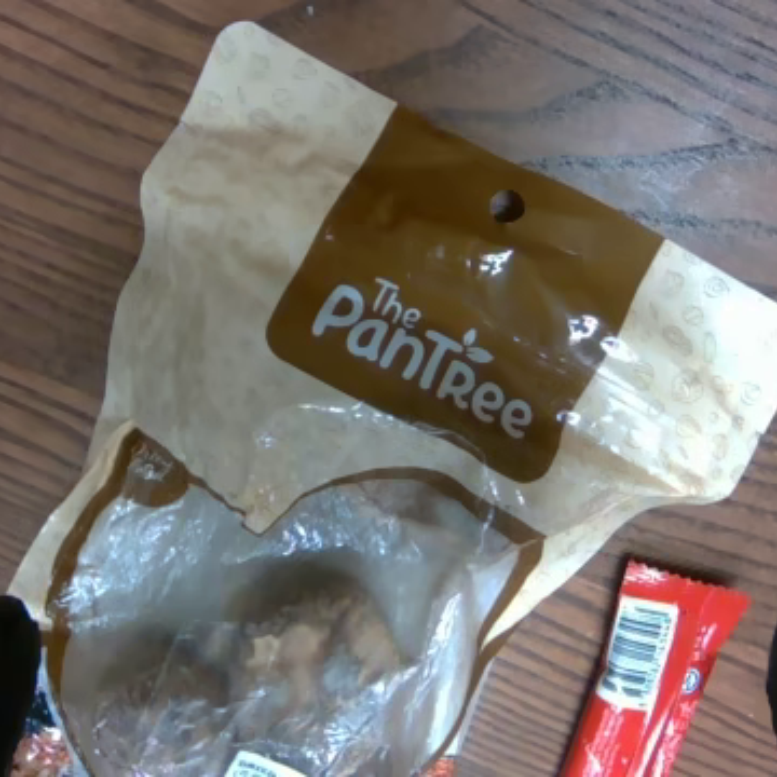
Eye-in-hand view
Operator: Give me the width of the printed barcode at (x=644, y=624), please.
Robot: Best guess: 0.015 m.
Operator: Which sits in front relative to the camera, the tan PanTree snack bag or the printed barcode at (x=644, y=624)?
Robot: Should be the tan PanTree snack bag.
Operator: Give me the direct distance from the printed barcode at (x=644, y=624) to the tan PanTree snack bag at (x=439, y=370).
Robot: The distance is about 0.096 m.
